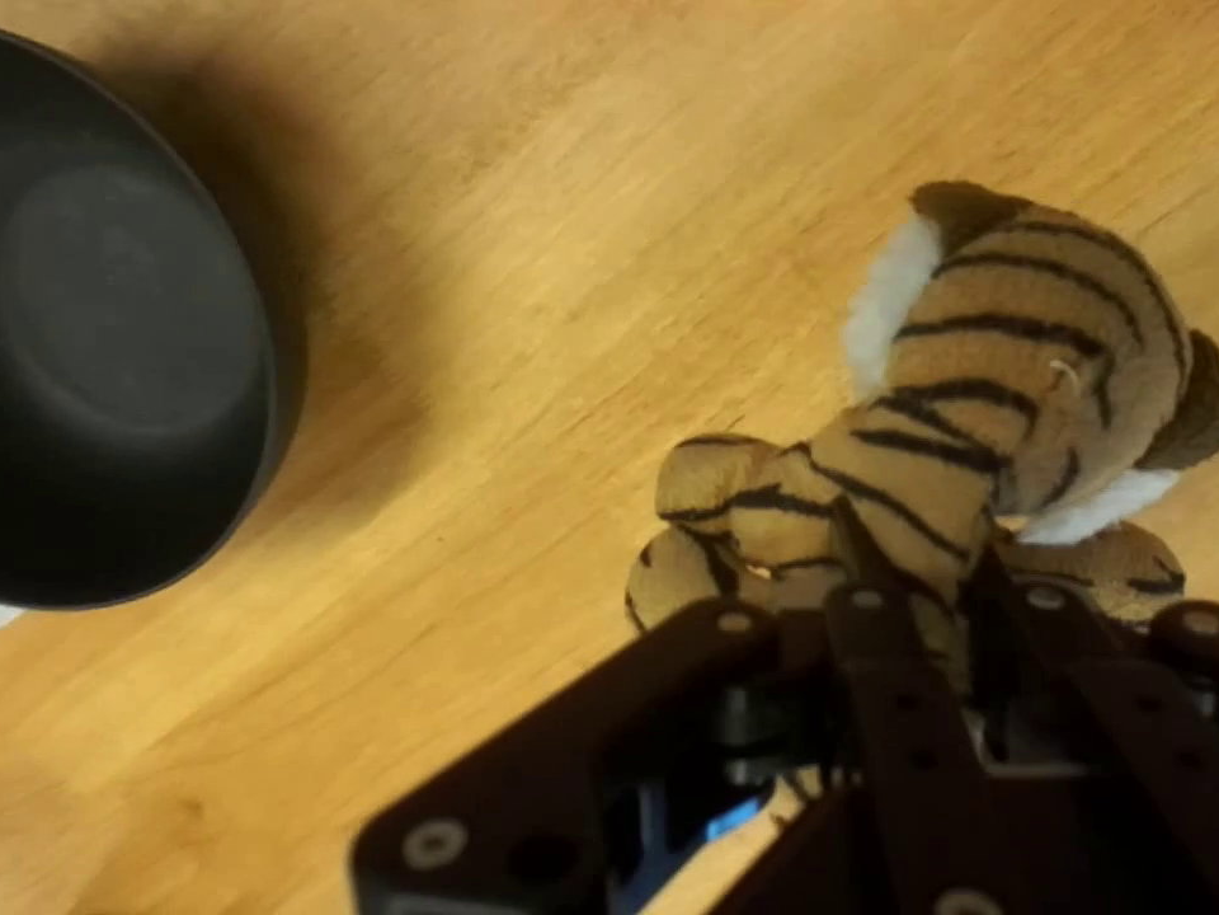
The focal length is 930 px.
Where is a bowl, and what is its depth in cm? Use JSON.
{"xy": [130, 299], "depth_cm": 32.3}
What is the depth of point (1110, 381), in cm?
14.2
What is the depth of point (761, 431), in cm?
33.0
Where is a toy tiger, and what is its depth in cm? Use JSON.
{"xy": [1030, 343], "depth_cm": 14.1}
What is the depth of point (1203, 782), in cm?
8.5
